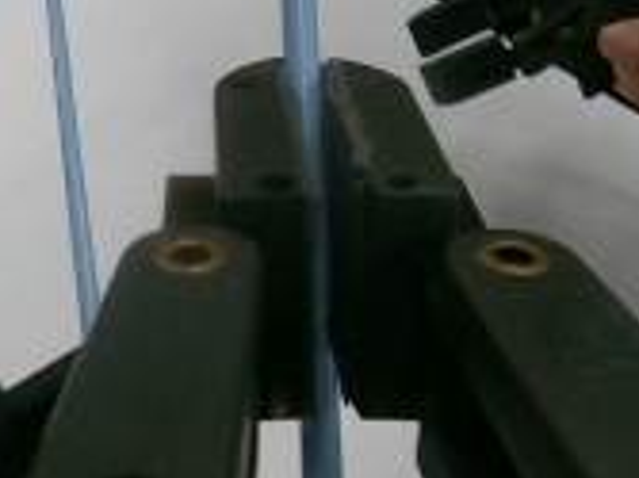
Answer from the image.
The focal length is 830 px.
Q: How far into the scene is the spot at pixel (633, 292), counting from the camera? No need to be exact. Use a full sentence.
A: Judging by eye, the spot at pixel (633, 292) is 47 centimetres from the camera.
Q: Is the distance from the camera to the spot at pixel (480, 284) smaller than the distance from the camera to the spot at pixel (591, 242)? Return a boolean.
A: true
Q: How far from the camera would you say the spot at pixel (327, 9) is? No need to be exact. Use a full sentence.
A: The camera depth at the spot at pixel (327, 9) is 56 centimetres.
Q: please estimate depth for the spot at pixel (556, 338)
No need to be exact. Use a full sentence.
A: In camera coordinates, the spot at pixel (556, 338) has a depth of 7 centimetres.
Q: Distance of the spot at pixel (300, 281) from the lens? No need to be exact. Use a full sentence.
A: The z-distance from the camera to the spot at pixel (300, 281) is 9 centimetres.
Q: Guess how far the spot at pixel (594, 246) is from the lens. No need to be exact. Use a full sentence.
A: The distance from the camera to the spot at pixel (594, 246) is 49 centimetres.
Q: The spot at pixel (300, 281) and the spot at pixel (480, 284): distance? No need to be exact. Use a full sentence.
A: The straight-line distance between the spot at pixel (300, 281) and the spot at pixel (480, 284) is 2 centimetres.
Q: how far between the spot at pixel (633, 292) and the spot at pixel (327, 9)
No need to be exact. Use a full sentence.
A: Measured point to point, the spot at pixel (633, 292) and the spot at pixel (327, 9) are 27 centimetres apart.
